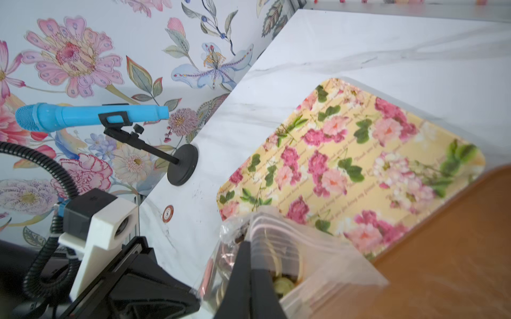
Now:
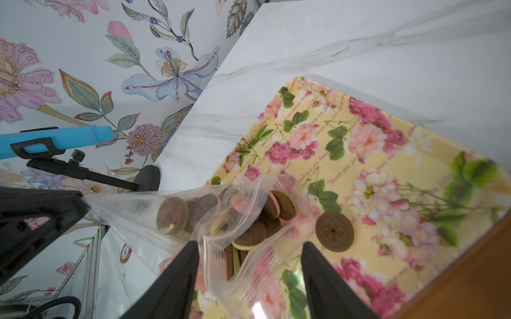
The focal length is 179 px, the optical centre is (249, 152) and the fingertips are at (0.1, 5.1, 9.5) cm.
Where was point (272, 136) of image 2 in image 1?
[308, 124]
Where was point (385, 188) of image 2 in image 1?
[398, 164]
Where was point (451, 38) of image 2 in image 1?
[461, 58]
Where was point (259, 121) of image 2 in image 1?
[297, 112]
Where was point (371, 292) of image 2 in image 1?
[383, 230]
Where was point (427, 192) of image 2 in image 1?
[428, 166]
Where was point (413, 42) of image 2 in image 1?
[429, 58]
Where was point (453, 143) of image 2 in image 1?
[450, 133]
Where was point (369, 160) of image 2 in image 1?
[388, 144]
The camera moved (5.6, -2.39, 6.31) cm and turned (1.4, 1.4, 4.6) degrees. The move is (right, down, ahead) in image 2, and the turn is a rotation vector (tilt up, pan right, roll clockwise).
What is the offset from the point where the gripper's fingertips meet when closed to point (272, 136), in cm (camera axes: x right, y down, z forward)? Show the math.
Match in image 1: (308, 124)
Lens distortion: small
Corrected for the turn = (308, 124) rotated by (-1.4, -1.4, -4.6) degrees = (301, 124)
Parallax in x = 301 - 272 = 29 px
Pixels from centre = 301 - 249 = 52 px
Depth = (focal length · move right - pixels from centre · move ahead) / parallax = (179 · 5.6 - 52 · 6.31) / 29 = (1002.4 - 328.12) / 29 = 674.28 / 29 = 23.3 cm
Right of the camera = (x - centre x) · depth / focal length = (272 - 249) · 23.3 / 179 = 3.0 cm
Down from the camera = (y - centre y) · depth / focal length = (136 - 152) · 23.3 / 179 = -2.1 cm
From the fingertips = (right, down, depth) - fingertips = (3.0, -2.1, 23.3) - (0.1, 5.1, 9.5) = (2.9, -7.2, 13.8) cm
Is that point where the fingertips would close? no
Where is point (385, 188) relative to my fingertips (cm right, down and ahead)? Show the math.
Match in image 1: (398, 164)
Lens distortion: small
Corrected for the turn = (398, 164) rotated by (-1.4, -1.4, -4.6) degrees = (392, 157)
Parallax in y = 157 - 188 = -31 px
Pixels from centre = 157 - 152 = 5 px
Depth = (focal length · move down - pixels from centre · move ahead) / parallax = (179 · (-2.39) - 5 · 6.31) / (-31) = (-427.81 - 31.55) / (-31) = -459.36 / (-31) = 14.8 cm
Right of the camera ≈ 11.3 cm
Down from the camera ≈ 2.8 cm
From the fingertips = (right, down, depth) - fingertips = (11.3, 2.8, 14.8) - (0.1, 5.1, 9.5) = (11.2, -2.3, 5.3) cm
Is that point where the fingertips would close? no
